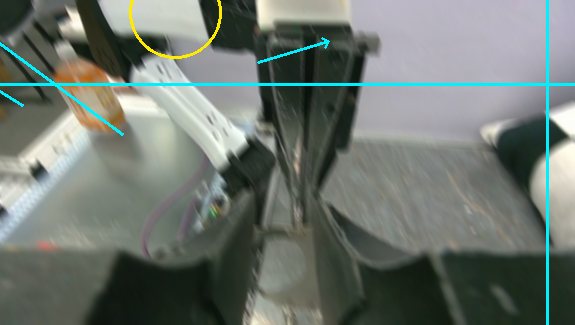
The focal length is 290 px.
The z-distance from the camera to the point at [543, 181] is 500 millimetres.
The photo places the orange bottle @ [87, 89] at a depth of 631 millimetres.
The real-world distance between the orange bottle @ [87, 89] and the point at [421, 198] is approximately 743 millimetres.
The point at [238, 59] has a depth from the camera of 695 millimetres.
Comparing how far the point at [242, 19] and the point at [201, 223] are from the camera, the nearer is the point at [242, 19].
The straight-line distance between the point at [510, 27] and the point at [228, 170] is 605 millimetres.
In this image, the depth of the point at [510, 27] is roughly 566 millimetres.
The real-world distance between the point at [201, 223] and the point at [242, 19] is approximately 371 millimetres.
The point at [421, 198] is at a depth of 588 millimetres.
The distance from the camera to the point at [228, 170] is 461 millimetres.
